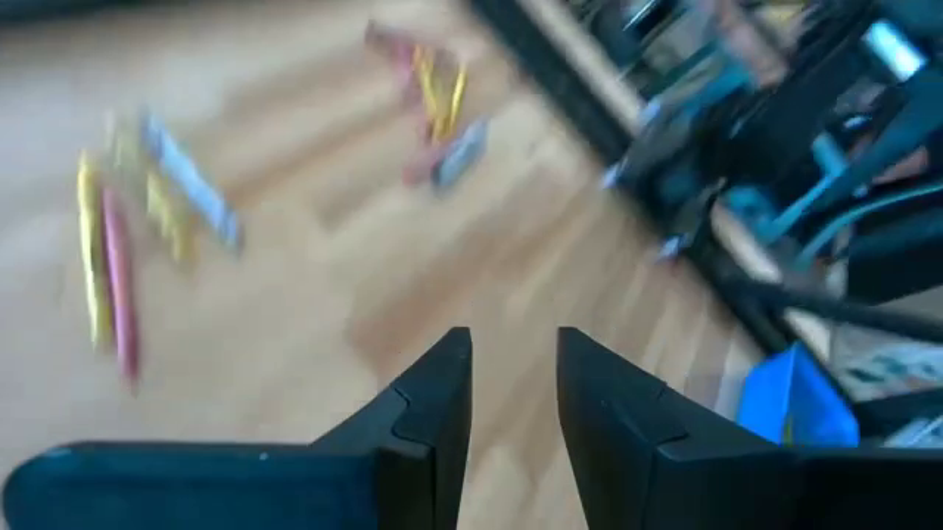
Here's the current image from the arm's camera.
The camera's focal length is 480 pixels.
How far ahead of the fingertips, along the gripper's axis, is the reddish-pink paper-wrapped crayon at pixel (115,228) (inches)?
5.3 inches or so.

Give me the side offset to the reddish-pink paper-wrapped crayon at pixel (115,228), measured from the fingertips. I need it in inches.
Roughly 7.6 inches to the left for the reddish-pink paper-wrapped crayon at pixel (115,228).

